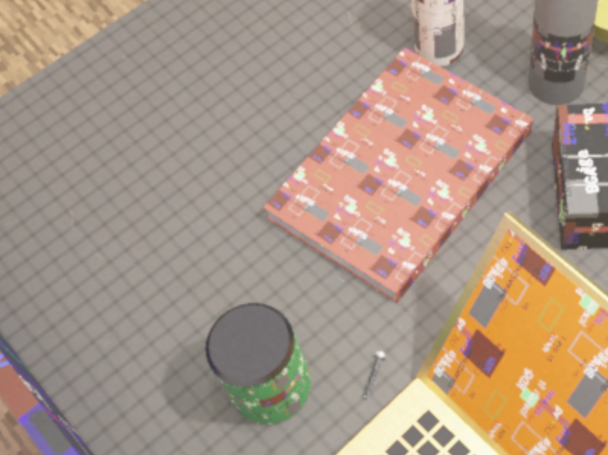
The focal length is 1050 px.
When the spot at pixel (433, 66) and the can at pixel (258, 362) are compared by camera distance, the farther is the spot at pixel (433, 66).
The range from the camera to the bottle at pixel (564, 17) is 94.5 cm.
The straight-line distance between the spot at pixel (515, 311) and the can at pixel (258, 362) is 21.4 cm.
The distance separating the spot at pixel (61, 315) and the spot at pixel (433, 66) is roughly 44.6 cm.
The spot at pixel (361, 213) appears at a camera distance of 101.2 cm.
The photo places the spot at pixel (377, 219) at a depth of 100.7 cm.
